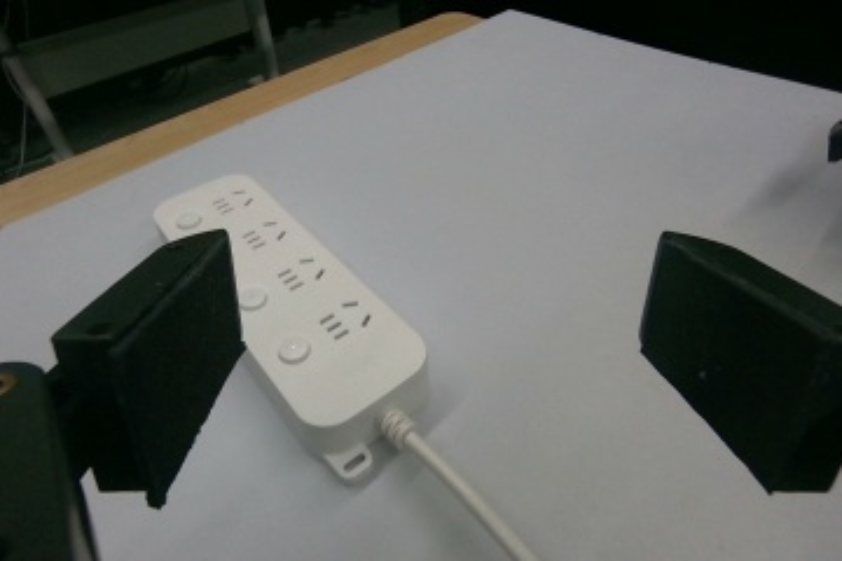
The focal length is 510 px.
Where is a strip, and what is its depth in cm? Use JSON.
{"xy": [288, 309], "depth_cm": 25.4}
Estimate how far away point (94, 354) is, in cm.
6.4
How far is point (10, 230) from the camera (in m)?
0.35
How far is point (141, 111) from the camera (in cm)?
184.5
